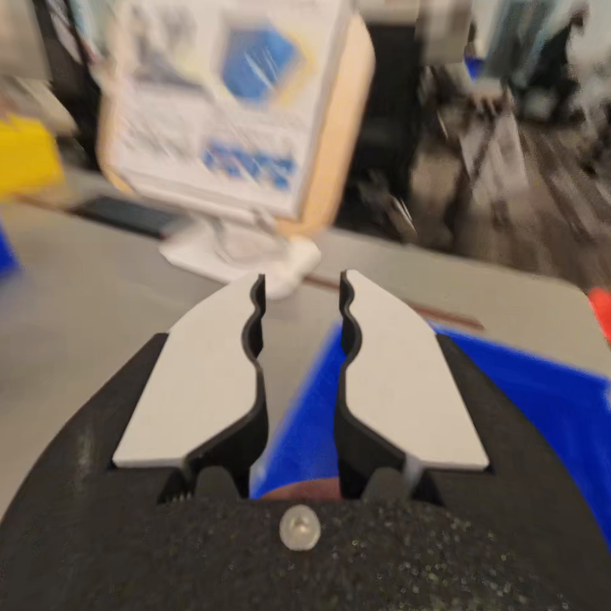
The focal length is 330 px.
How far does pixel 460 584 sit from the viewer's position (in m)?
0.045

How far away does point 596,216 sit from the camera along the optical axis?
2534 mm

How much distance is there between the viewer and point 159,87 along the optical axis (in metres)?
0.409

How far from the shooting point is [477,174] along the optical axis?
72.31 inches

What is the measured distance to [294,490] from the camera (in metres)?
0.238

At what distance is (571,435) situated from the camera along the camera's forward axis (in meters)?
0.267

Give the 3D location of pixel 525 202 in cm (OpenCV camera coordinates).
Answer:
(179.1, -83.4, 266.9)

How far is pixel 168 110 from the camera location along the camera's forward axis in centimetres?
41.0

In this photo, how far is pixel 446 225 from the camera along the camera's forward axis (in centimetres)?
228.1

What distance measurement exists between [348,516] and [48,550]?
0.046m

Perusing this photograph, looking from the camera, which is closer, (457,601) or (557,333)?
(457,601)

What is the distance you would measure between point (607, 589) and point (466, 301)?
0.485 meters

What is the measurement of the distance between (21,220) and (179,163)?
417 millimetres

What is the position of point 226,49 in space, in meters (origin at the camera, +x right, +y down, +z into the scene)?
(-0.091, -0.295, 0.374)

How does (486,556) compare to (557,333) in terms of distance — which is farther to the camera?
(557,333)

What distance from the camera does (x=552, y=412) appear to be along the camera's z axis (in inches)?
11.24

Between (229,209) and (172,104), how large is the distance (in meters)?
0.163

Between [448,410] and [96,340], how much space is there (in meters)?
0.431

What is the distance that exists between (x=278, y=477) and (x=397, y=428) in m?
0.170

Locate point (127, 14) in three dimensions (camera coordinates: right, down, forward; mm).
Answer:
(-226, -370, 411)
